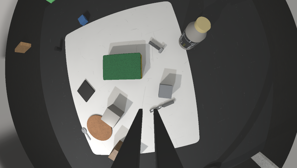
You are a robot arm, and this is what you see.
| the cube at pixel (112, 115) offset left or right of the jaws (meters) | left 0.098 |
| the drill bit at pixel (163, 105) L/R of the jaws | right |
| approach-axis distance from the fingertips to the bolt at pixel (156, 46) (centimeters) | 23.1 |
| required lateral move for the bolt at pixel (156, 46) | right |
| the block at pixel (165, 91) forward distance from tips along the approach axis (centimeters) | 17.1 |
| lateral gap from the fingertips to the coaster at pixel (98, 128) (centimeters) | left 16.6 |
